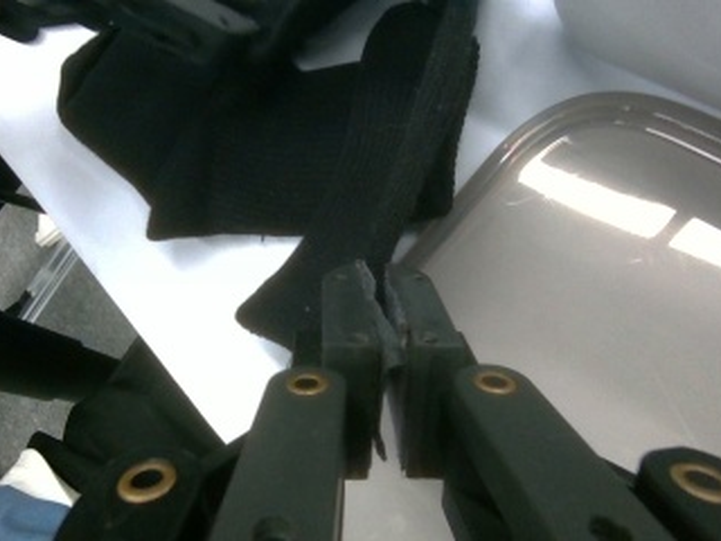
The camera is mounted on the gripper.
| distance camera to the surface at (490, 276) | 0.153 m |
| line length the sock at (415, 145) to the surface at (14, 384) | 0.416 m |
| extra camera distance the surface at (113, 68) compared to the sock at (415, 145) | 0.100 m |
